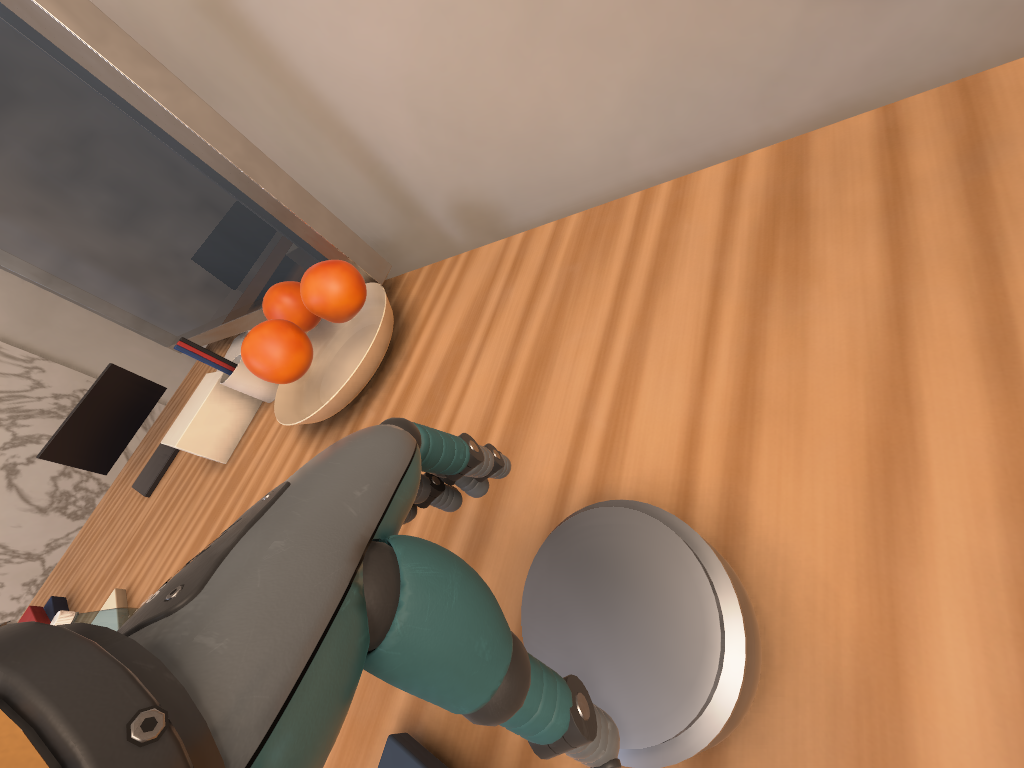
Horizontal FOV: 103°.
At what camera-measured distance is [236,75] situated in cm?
59.5

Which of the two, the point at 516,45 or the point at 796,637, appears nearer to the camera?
the point at 796,637

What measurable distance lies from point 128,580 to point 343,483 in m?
1.051

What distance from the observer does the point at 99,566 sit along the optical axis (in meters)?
0.943

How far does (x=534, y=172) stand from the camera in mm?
596

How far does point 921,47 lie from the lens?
366 mm

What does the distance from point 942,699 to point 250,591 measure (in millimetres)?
265

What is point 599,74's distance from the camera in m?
0.459

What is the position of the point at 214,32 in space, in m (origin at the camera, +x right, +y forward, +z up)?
(-0.400, 0.546, 0.473)

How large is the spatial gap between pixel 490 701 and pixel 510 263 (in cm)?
50.0

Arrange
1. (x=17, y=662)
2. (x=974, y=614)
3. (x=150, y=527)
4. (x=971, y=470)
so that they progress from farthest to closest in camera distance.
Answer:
(x=150, y=527) → (x=971, y=470) → (x=974, y=614) → (x=17, y=662)

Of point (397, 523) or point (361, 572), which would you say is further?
point (397, 523)

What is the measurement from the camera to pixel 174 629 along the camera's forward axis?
6.4 centimetres

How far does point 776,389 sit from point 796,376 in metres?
0.014

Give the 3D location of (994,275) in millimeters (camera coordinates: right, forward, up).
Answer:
(274, 230, 62)

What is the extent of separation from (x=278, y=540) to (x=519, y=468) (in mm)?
291

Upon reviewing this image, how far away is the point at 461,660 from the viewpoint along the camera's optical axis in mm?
91

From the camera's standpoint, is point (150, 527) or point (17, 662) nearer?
point (17, 662)

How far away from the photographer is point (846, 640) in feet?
0.638

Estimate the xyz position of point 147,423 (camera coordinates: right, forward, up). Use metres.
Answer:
(-1.831, 2.039, -0.198)

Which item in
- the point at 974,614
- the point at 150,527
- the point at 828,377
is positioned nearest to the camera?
the point at 974,614

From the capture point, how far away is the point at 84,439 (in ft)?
3.332
